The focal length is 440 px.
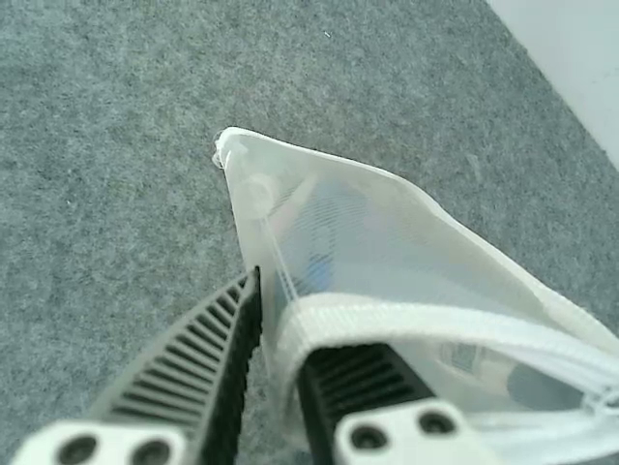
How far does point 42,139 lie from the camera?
0.814ft

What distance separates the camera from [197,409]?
8.4 centimetres

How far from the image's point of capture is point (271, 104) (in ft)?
0.991

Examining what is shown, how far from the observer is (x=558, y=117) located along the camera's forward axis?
406mm

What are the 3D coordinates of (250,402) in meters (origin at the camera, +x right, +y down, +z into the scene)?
(-0.035, 0.099, 0.262)

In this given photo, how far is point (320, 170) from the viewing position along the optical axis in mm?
280

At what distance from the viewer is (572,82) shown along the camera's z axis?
0.417m

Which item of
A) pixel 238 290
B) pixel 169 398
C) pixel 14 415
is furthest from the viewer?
pixel 14 415

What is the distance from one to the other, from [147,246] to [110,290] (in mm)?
31

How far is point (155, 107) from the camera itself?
0.273 metres

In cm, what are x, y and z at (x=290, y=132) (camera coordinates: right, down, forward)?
(-1.3, -7.3, 30.4)

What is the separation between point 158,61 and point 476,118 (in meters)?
0.256

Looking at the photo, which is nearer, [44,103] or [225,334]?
[225,334]

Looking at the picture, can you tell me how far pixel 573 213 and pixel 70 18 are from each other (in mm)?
420

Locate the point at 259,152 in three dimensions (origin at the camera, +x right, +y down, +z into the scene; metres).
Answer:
(-0.030, -0.052, 0.268)

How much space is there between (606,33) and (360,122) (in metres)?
0.241

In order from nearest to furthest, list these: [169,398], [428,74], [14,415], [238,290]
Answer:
[169,398]
[238,290]
[14,415]
[428,74]

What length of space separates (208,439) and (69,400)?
195 millimetres

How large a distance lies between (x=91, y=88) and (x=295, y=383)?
9.19 inches

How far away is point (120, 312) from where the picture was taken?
249 millimetres

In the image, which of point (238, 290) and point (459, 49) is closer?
point (238, 290)

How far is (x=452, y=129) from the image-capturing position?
1.182 feet
